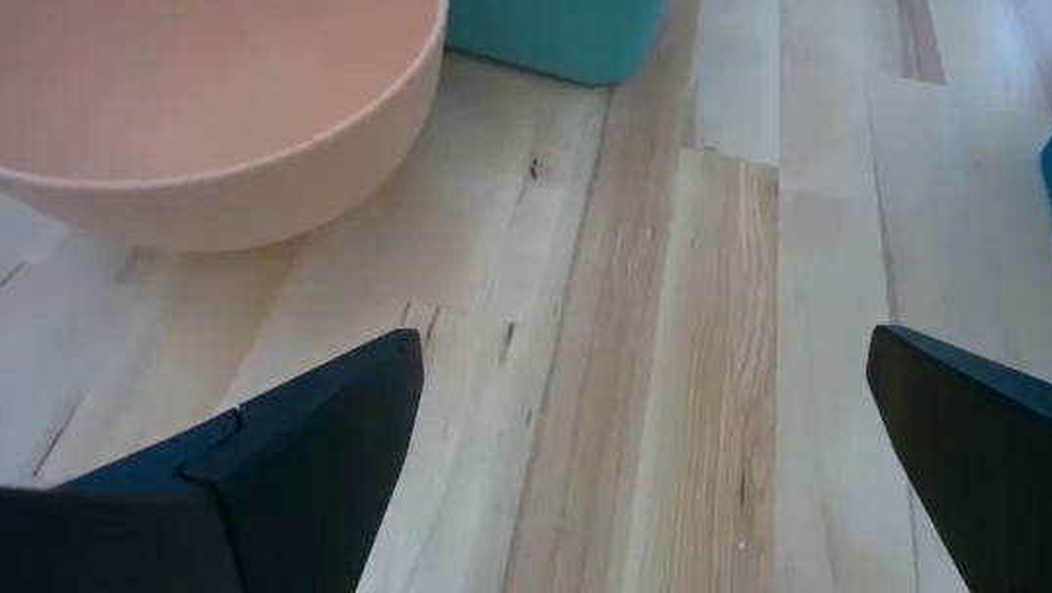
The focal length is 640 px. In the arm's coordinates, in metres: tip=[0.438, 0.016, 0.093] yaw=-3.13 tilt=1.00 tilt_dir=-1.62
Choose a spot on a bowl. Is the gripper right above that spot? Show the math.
Bowl: pixel (206, 22)
Where the gripper would land: (603, 514)
Gap right in the picture ≈ -0.157 m
Gap up in the picture ≈ 0.165 m
Picture right, in the arm's axes = (cos(yaw), sin(yaw)) = (cos(-3.13), sin(-3.13)) = (-1.000, -0.012)
Picture up, in the arm's axes = (-sin(yaw), cos(yaw)) = (0.012, -1.000)
Move = gap right × picture right + gap up × picture up = -0.157 × (-1.000, -0.012) + 0.165 × (0.012, -1.000) = (0.159, -0.163) m
New position = tip + move = (0.438, 0.016) + (0.159, -0.163) = (0.597, -0.147) m
Length of the move = √(0.159² + (-0.163)²) = 0.228 m
Lined up (within 0.02 m)? 0.228 ≥ 0.02, so no
